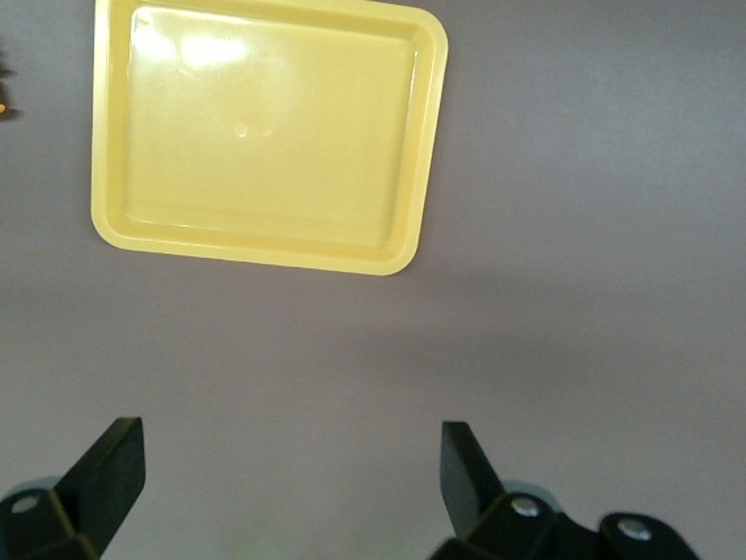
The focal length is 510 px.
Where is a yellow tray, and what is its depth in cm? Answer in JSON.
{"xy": [267, 115], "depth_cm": 51.9}
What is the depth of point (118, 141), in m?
0.510
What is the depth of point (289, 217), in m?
0.542
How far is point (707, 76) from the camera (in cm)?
52.8
